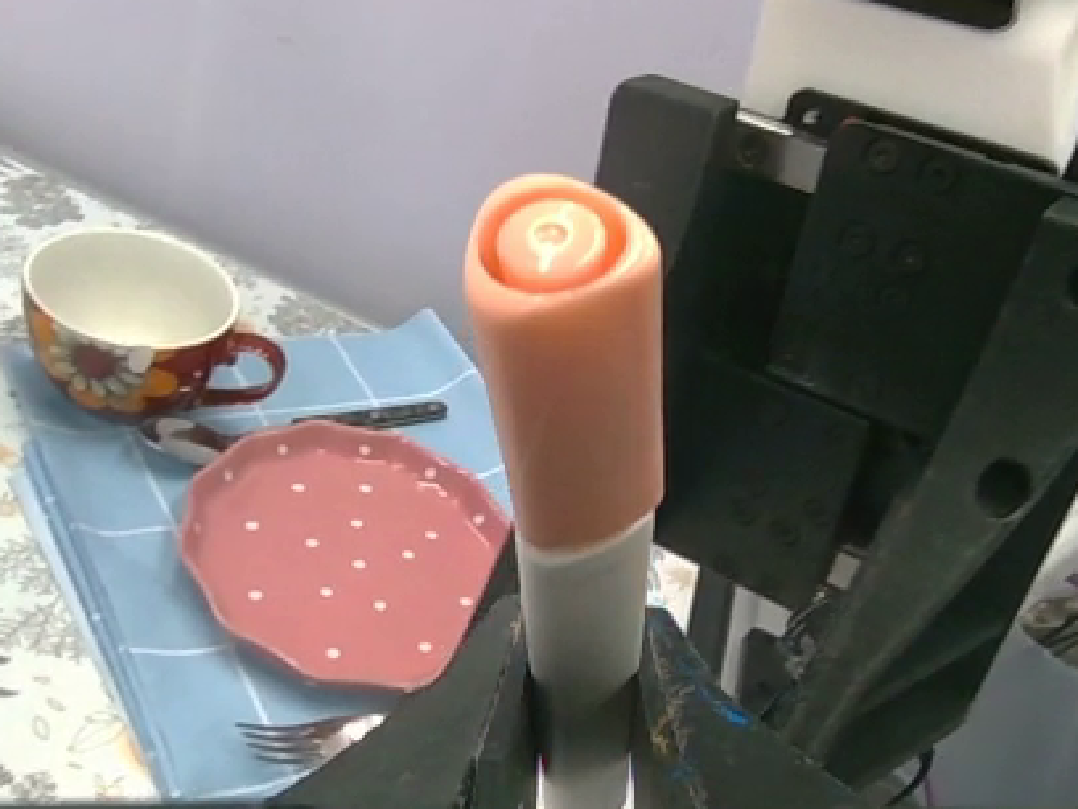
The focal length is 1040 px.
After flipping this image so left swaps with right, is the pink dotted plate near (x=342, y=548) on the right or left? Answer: Right.
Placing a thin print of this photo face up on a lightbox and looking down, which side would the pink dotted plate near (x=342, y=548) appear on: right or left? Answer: Left.
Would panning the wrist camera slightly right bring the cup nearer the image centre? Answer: No.
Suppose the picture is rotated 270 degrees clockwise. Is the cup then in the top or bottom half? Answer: Bottom.
